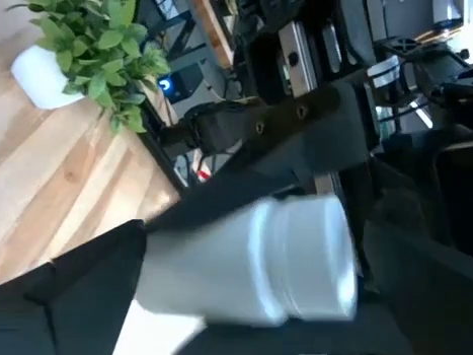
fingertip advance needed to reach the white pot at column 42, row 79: 10.5 inches.
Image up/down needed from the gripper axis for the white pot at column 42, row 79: Up.
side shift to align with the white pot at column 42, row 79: 8.3 inches to the left.
